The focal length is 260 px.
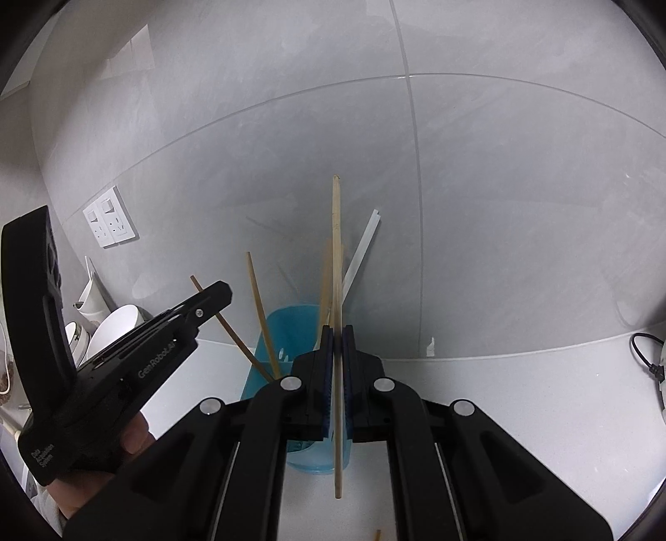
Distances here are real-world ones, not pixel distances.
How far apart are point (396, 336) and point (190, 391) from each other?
13.58 inches

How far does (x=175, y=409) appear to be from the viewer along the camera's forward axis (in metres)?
0.316

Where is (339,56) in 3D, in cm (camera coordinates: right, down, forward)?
(0.0, -15.3, 13.5)

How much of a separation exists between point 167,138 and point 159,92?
2.13 inches

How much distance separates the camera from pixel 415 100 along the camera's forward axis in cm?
14.7

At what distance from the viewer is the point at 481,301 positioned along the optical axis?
24.7 cm

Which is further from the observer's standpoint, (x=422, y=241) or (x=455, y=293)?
(x=455, y=293)

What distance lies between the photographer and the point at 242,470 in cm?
4.3

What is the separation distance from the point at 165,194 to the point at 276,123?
166mm

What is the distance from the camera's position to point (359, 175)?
0.635 ft

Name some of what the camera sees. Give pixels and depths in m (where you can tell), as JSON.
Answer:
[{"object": "holder", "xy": [291, 333], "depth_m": 0.289}, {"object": "upright wooden chopstick", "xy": [336, 249]}, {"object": "cable", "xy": [639, 352]}]

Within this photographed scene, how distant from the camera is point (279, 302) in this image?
1.018 ft

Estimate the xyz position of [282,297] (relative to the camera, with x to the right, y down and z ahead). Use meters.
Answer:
(-0.069, 0.031, 0.302)

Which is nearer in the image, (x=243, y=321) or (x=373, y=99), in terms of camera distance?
(x=373, y=99)

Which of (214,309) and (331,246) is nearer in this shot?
(214,309)

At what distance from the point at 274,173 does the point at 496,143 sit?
184 mm

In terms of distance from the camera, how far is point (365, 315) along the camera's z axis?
29.4 cm

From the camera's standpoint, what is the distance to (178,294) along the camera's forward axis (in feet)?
1.163
